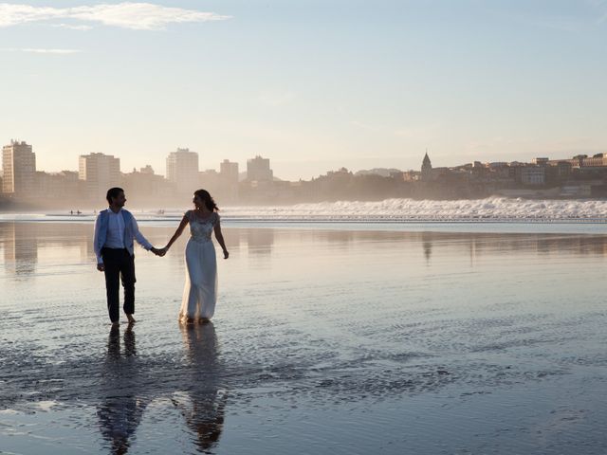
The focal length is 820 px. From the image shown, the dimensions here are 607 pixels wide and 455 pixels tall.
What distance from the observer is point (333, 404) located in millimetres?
6340

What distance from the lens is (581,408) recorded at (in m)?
6.11

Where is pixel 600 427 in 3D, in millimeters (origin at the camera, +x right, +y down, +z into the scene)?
(2014, 1359, 5582)

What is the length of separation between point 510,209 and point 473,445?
66.2 m

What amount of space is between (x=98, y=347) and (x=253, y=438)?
3968 millimetres

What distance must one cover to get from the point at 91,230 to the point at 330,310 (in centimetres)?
3513

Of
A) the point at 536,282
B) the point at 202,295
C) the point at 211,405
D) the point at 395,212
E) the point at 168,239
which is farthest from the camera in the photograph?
the point at 395,212

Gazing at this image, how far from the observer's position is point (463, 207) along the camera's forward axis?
76438 mm

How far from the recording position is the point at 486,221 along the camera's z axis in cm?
5319

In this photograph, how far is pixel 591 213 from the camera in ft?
191

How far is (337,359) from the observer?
26.5ft

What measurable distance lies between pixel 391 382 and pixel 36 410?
289 centimetres

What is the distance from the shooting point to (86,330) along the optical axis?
10148mm

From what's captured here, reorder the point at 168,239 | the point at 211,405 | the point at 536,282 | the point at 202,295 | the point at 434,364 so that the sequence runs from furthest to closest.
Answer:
the point at 168,239
the point at 536,282
the point at 202,295
the point at 434,364
the point at 211,405

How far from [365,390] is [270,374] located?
1.02 metres

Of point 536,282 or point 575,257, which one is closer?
point 536,282

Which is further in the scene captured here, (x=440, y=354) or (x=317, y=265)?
(x=317, y=265)

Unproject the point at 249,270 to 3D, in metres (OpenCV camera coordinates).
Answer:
(-1.17, 0.94, 18.02)

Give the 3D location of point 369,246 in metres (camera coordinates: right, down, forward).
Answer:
(2.10, 0.62, 26.25)

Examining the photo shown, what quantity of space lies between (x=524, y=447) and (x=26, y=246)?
25994 mm

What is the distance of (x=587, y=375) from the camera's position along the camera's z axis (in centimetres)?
721

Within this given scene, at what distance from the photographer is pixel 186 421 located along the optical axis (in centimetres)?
588
